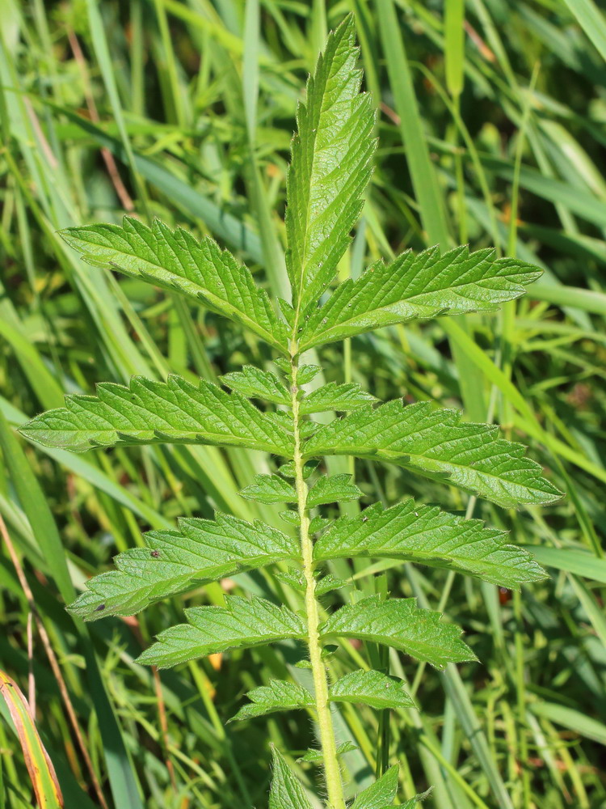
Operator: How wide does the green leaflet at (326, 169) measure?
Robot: Approximately 0.5 inches.
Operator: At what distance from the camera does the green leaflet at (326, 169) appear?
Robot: Approximately 7.8 inches.
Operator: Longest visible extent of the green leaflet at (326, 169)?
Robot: Approximately 2.1 inches.
